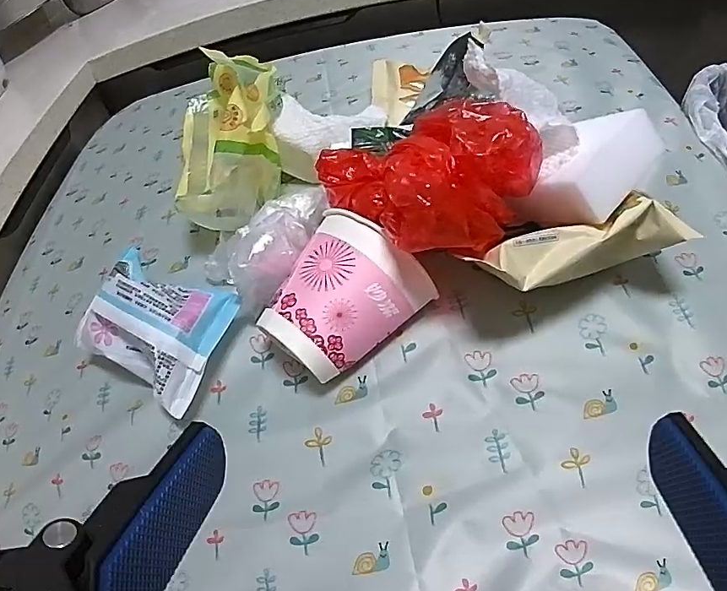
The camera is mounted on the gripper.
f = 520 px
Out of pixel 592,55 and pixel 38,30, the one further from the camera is pixel 38,30.
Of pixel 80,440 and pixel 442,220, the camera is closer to pixel 442,220.
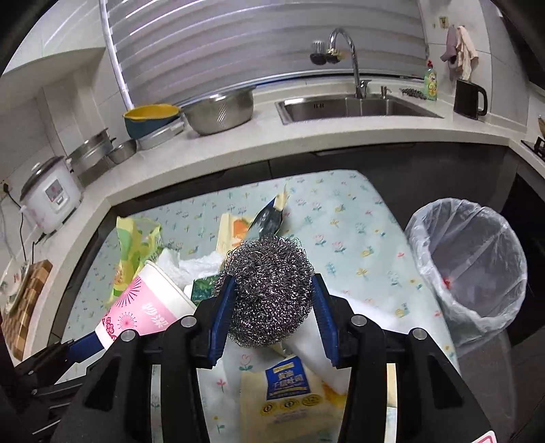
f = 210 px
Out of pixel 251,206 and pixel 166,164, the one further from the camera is pixel 166,164.
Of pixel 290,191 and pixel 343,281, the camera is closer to pixel 343,281.
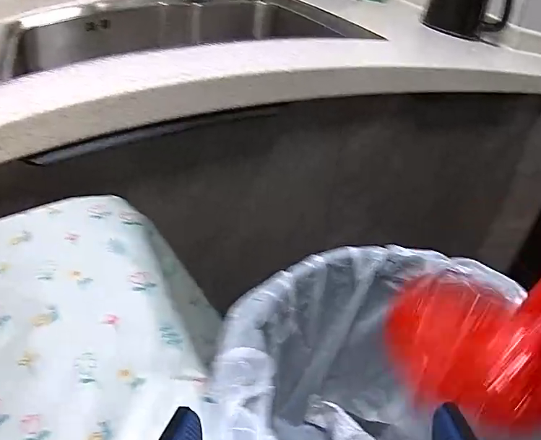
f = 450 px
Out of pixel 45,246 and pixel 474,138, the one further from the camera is pixel 474,138.
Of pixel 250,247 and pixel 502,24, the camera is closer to pixel 250,247.
